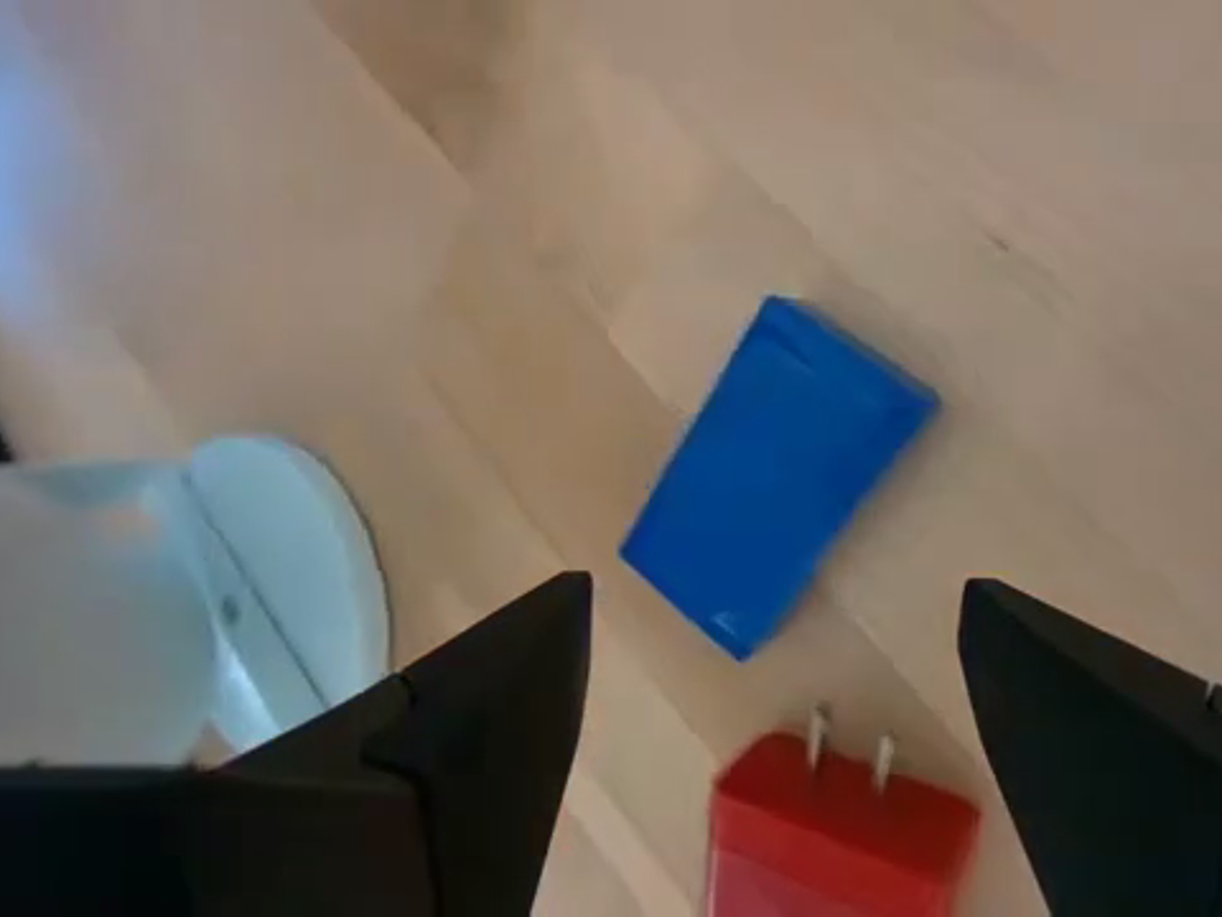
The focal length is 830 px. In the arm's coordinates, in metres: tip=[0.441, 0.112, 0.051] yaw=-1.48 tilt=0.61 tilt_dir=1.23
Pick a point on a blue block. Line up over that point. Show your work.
Blue block: at (810, 416)
Spot straight below the gripper: (908, 541)
Gap right in the picture: about -0.013 m
Gap up in the picture: about 0.024 m
Picture right, in the arm's axes = (cos(yaw), sin(yaw)) = (cos(-1.48), sin(-1.48)) = (0.091, -0.996)
Picture up, in the arm's axes = (-sin(yaw), cos(yaw)) = (0.996, 0.091)
Move = gap right * picture right + gap up * picture up = -0.013 * (0.091, -0.996) + 0.024 * (0.996, 0.091) = (0.023, 0.015) m
Goal = tip + move = (0.441, 0.112) + (0.023, 0.015) = (0.464, 0.127) m
Length of the move = sqrt(0.023^2 + 0.015^2) = 0.027 m
Already lined up (within 0.02 m)? 0.027 >= 0.02, so no
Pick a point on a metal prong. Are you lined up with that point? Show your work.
Metal prong: at (884, 742)
Spot straight below the gripper: (908, 541)
Gap right in the picture: about -0.003 m
Gap up in the picture: about -0.039 m
Picture right, in the arm's axes = (cos(yaw), sin(yaw)) = (cos(-1.48), sin(-1.48)) = (0.091, -0.996)
Picture up, in the arm's axes = (-sin(yaw), cos(yaw)) = (0.996, 0.091)
Move = gap right * picture right + gap up * picture up = -0.003 * (0.091, -0.996) + (-0.039) * (0.996, 0.091) = (-0.039, -0.001) m
Goal = tip + move = (0.441, 0.112) + (-0.039, -0.001) = (0.402, 0.111) m
Length of the move = sqrt((-0.039)^2 + (-0.001)^2) = 0.039 m
Lined up (within 0.02 m)? 0.039 >= 0.02, so no
